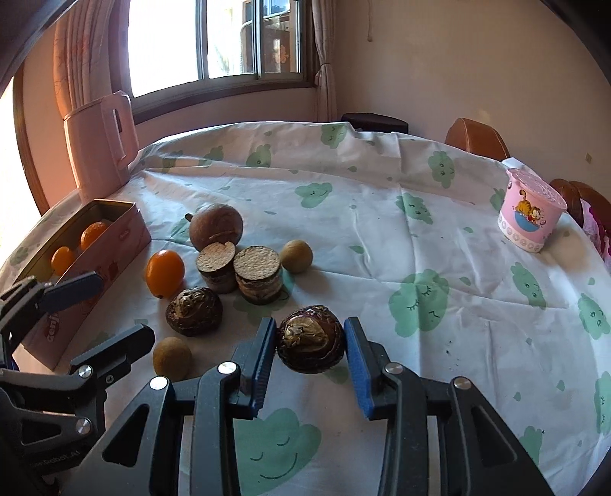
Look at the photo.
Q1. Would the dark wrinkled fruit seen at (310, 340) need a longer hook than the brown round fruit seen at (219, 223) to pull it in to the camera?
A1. No.

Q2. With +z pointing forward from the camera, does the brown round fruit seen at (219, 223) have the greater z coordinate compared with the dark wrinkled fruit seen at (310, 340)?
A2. Yes.

